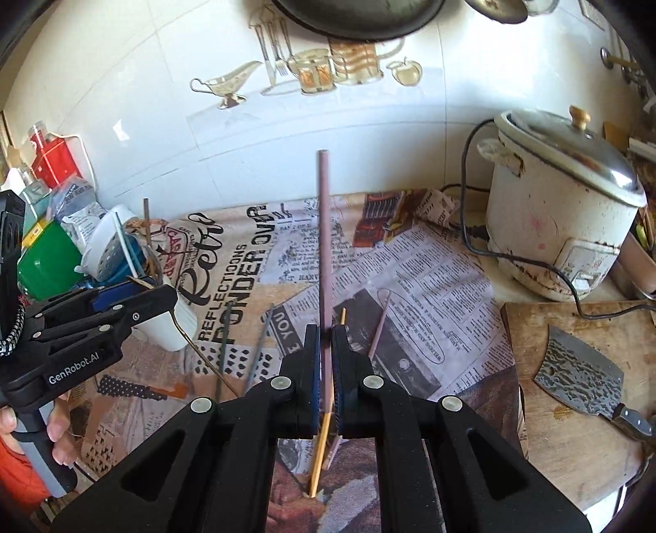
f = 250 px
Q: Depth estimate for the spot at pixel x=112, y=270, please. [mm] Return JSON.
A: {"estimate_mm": 435}
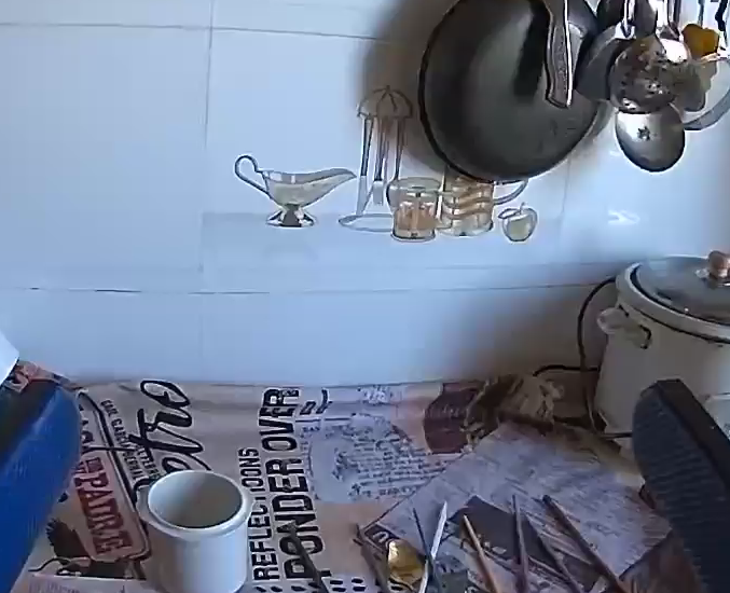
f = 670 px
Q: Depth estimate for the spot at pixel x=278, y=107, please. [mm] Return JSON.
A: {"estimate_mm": 678}
